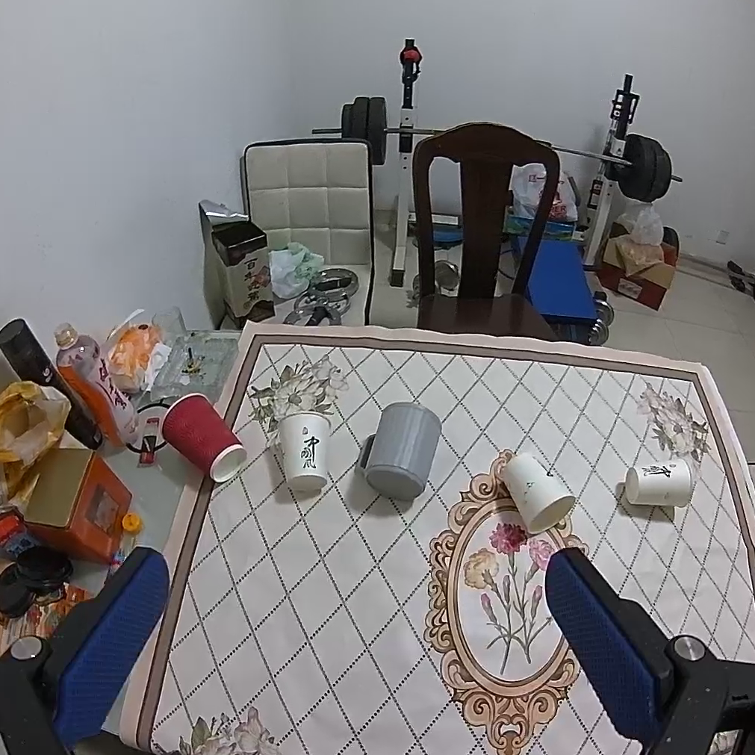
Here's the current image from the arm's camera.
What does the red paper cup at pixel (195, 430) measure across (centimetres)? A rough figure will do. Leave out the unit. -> 7
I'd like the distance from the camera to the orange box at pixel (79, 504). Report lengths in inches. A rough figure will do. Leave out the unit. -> 19
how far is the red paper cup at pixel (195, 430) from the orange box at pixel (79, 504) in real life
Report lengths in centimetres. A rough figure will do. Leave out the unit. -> 19
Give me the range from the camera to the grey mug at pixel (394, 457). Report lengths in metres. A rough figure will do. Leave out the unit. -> 0.55
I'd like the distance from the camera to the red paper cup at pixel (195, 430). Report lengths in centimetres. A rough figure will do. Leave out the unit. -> 59
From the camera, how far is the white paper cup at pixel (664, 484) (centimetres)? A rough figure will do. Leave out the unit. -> 52
